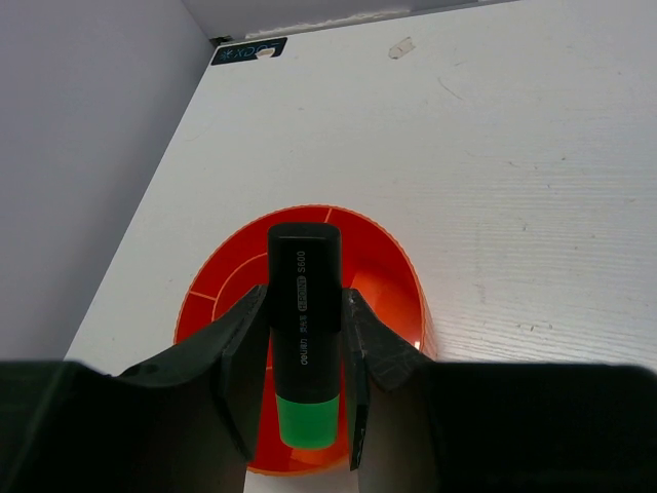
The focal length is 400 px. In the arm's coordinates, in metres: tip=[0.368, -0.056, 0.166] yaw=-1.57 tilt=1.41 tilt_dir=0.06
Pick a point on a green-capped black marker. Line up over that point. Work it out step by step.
Green-capped black marker: at (304, 251)
Where the gripper would land: (306, 295)
Offset right in the image ≈ 0.007 m
Offset up in the image ≈ 0.006 m
Image right, in the arm's axes = (cos(yaw), sin(yaw)) = (cos(-1.57), sin(-1.57)) = (0.001, -1.000)
Image up, in the arm's axes = (-sin(yaw), cos(yaw)) = (1.000, 0.001)
Move = offset right × image right + offset up × image up = 0.007 × (0.001, -1.000) + 0.006 × (1.000, 0.001) = (0.006, -0.007) m
Goal = tip + move = (0.368, -0.056) + (0.006, -0.007) = (0.374, -0.063) m
Length of the move = √(0.006² + (-0.007)²) = 0.009 m
Lined up before moving (within 0.02 m)? 0.009 < 0.02, so yes
